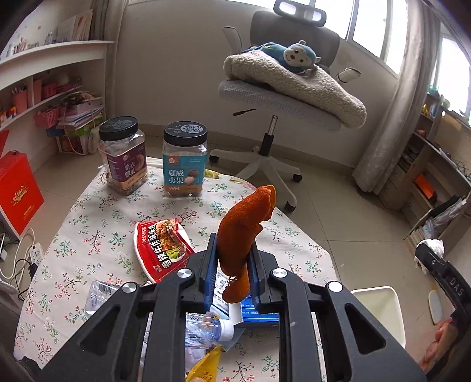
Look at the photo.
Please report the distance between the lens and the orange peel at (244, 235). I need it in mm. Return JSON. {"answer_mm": 92}
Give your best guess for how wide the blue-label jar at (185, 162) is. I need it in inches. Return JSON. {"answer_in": 3.7}
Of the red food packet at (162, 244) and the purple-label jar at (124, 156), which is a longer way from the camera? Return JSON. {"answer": "purple-label jar"}
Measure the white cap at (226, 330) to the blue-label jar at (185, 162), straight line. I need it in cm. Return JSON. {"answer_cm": 30.7}
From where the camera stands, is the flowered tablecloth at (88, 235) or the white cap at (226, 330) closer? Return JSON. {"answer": "white cap"}
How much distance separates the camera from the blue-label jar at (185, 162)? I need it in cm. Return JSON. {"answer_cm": 35.7}
